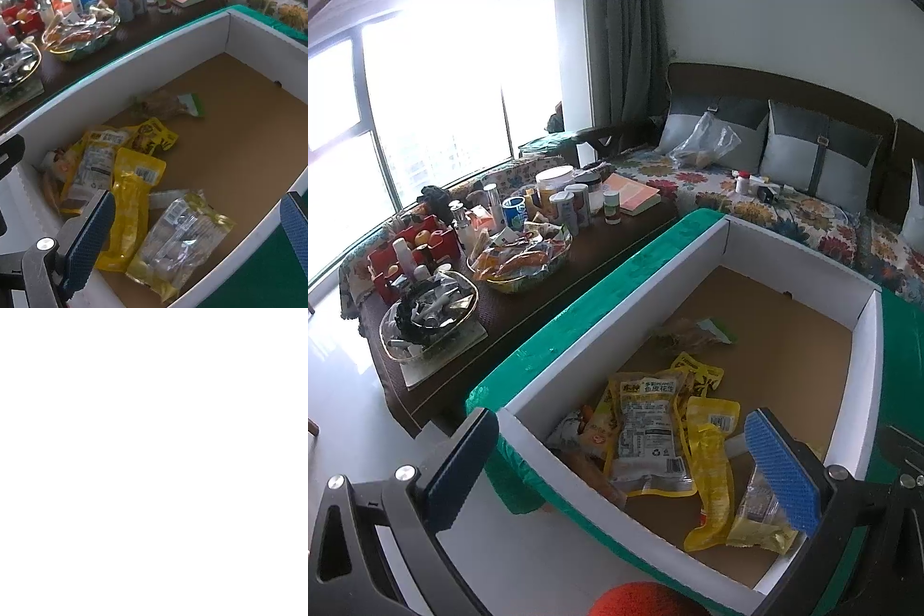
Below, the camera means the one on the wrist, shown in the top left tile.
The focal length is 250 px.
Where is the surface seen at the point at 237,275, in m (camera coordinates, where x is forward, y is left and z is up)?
(0.272, -0.098, -0.155)

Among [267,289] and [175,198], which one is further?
[175,198]

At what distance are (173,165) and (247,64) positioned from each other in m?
0.27

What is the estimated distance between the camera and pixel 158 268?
0.840 feet

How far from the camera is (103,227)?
103 mm

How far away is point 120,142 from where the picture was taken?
1.148 ft

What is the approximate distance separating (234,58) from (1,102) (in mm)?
617

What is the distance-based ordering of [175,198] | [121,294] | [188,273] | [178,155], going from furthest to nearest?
[178,155] → [175,198] → [121,294] → [188,273]

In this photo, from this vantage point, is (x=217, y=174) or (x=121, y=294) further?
(x=217, y=174)

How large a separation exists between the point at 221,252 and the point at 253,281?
0.188ft

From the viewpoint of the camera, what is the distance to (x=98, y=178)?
1.096ft

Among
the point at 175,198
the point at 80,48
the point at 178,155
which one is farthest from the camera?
the point at 80,48

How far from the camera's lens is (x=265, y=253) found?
28.0 cm

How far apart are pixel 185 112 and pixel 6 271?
37.2cm

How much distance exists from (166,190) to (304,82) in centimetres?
30.3

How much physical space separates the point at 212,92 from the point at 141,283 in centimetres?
33.8

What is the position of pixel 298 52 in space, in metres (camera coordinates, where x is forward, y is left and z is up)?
(0.342, -0.241, 0.169)

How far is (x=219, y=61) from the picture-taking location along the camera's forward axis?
47.5cm

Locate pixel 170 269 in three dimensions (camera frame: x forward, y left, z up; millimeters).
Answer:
(250, -13, -126)

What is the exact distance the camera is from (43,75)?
649mm

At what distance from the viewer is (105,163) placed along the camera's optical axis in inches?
13.36

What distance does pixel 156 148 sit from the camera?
383 millimetres

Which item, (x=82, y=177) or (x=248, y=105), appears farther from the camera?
(x=248, y=105)
